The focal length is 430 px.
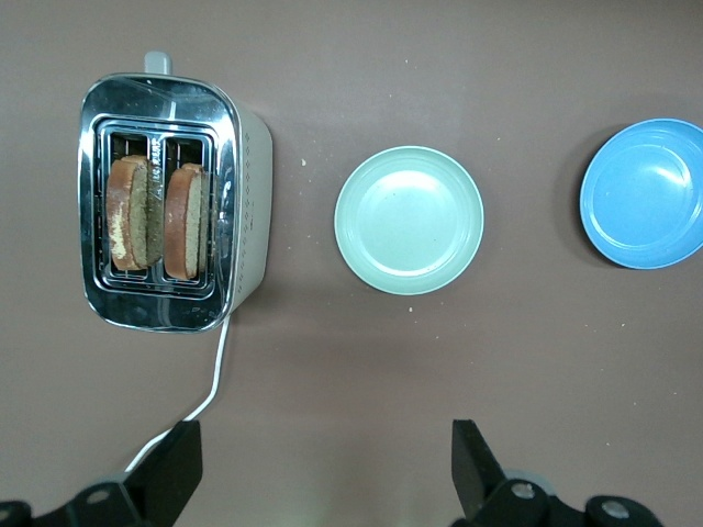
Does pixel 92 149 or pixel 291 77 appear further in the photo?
pixel 291 77

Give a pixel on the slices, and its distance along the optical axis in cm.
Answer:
(131,213), 36.9 cm

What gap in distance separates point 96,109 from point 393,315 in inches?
16.84

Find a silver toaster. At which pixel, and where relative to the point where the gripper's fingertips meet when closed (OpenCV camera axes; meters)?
(247,198), offset (-0.101, -0.135, 0.275)

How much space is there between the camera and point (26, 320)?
0.615 metres

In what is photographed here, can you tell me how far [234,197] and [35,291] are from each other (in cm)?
40.9

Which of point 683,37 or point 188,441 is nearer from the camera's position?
point 188,441

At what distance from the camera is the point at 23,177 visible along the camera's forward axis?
57.7cm

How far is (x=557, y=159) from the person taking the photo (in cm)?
57.4

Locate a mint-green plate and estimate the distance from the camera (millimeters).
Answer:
(409, 220), 582 millimeters

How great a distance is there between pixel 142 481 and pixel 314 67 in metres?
0.543

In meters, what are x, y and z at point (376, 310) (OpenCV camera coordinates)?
(0.030, 0.060, 0.611)

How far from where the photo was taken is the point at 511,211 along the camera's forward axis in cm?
58.7

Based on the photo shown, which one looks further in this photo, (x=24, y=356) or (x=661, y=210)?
(x=24, y=356)

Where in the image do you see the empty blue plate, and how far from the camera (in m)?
[646,193], 0.573 m

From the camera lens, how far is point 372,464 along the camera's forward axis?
657 mm

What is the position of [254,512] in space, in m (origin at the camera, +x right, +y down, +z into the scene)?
(-0.161, 0.389, 0.673)

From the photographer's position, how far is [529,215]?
587 millimetres

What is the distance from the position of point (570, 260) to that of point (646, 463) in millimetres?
353

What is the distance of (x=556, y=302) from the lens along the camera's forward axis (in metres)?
0.610

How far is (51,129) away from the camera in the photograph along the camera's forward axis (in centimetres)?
56.5
